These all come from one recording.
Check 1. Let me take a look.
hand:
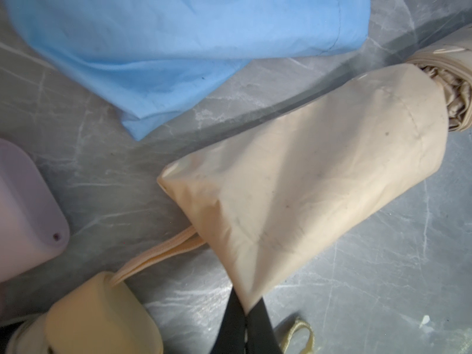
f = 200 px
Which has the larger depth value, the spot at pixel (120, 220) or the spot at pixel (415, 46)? the spot at pixel (415, 46)
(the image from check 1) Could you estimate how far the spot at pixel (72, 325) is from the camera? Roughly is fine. about 88mm
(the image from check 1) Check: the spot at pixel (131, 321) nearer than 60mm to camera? no
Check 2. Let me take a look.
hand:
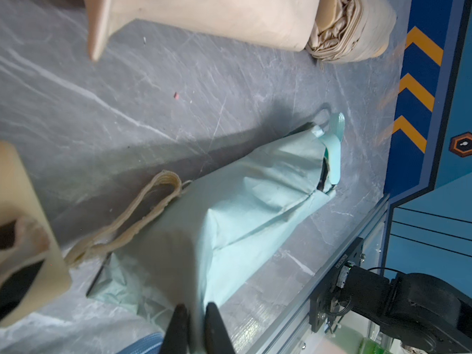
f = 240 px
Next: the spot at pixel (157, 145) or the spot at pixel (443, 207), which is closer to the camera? the spot at pixel (157, 145)
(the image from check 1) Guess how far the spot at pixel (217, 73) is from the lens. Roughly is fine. about 109mm
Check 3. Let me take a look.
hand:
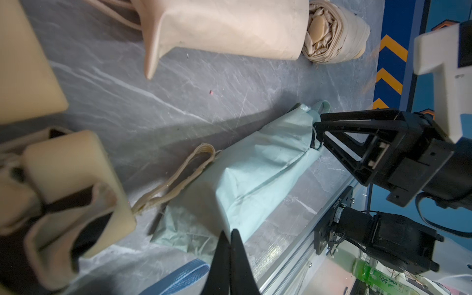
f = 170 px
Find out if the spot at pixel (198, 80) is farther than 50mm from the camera yes
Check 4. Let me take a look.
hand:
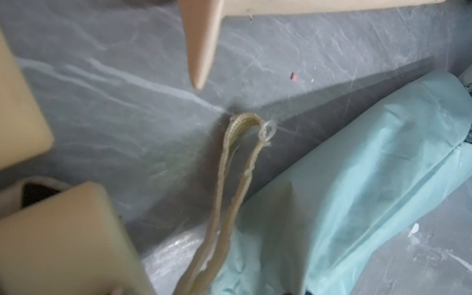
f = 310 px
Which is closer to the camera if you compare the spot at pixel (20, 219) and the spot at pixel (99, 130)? the spot at pixel (20, 219)
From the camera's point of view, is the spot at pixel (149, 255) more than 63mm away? yes
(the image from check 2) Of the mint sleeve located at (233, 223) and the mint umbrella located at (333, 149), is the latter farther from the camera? yes
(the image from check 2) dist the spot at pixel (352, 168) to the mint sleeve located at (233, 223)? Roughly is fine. about 336mm
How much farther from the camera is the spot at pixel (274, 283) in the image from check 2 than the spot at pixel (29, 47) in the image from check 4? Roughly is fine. 173mm
